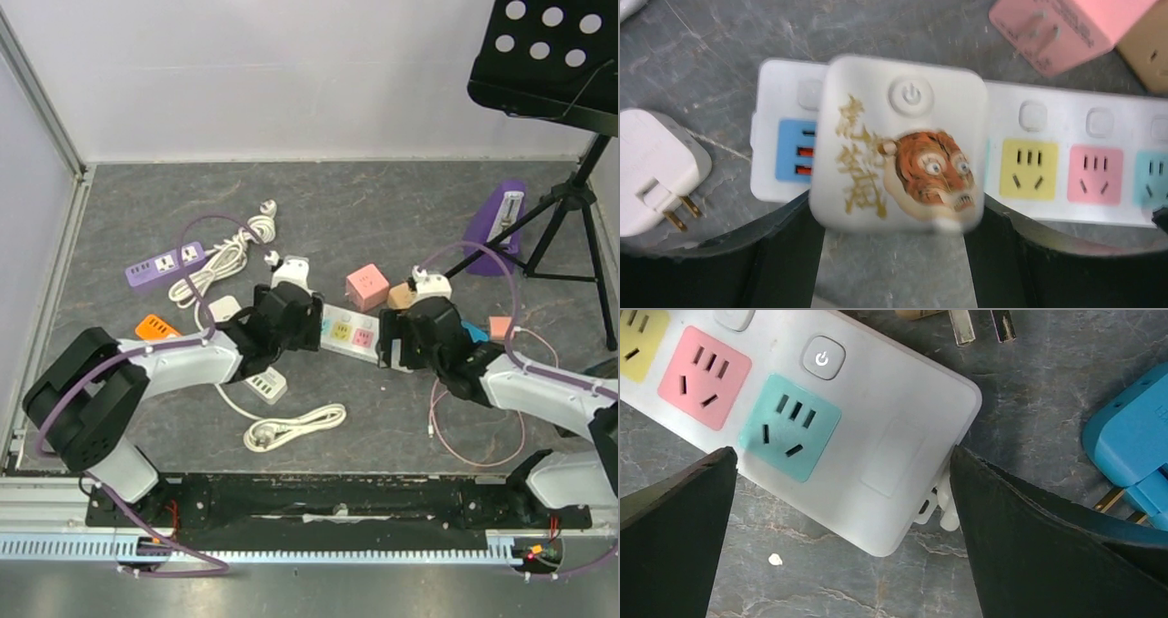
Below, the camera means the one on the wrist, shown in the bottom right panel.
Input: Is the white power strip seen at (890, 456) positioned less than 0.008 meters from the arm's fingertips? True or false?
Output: False
